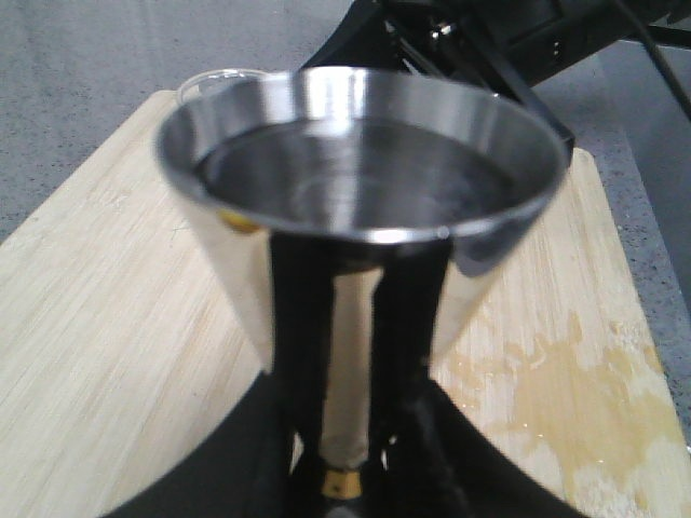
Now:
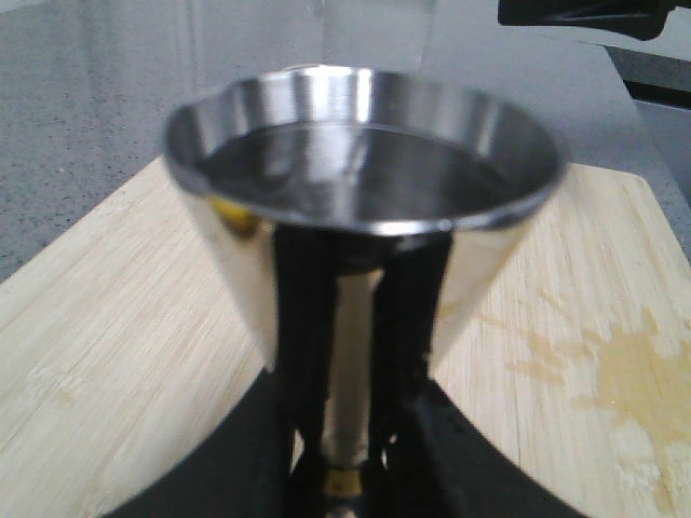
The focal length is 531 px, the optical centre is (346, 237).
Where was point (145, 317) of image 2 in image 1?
[53, 370]
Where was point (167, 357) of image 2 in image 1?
[75, 416]
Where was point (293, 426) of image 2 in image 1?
on the gripper
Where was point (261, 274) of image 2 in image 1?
moved
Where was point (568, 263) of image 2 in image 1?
hidden
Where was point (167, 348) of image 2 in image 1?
[75, 404]
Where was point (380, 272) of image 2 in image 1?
moved
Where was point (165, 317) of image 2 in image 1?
[75, 368]
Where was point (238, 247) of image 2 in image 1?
moved
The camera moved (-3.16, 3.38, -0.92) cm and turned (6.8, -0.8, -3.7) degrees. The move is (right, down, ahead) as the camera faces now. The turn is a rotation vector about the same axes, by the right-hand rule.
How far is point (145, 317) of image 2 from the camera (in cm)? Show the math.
Same point in image 1: (53, 370)
Lens distortion: small
With the camera's turn undone = (53, 370) rotated by (-6.8, 0.8, 3.7) degrees = (42, 418)
Shift in x = 42 - 145 = -103 px
Pixels from centre = 42 - 346 = -304 px
Depth = (focal length * move right - pixels from centre * move ahead) / shift = (531 * (-3.16) - (-304) * (-0.92)) / (-103) = (-1677.96 - 279.68) / (-103) = -1957.64 / (-103) = 19.0 cm
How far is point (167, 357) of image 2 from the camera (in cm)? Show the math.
Same point in image 1: (75, 416)
Lens distortion: small
With the camera's turn undone = (75, 416) rotated by (-6.8, 0.8, 3.7) degrees = (58, 469)
Shift in y = 469 - 357 = 112 px
Pixels from centre = 469 - 237 = 232 px
Depth = (focal length * move down - pixels from centre * move ahead) / shift = (531 * 3.38 - 232 * (-0.92)) / 112 = (1794.78 - (-213.44)) / 112 = 2008.22 / 112 = 17.9 cm
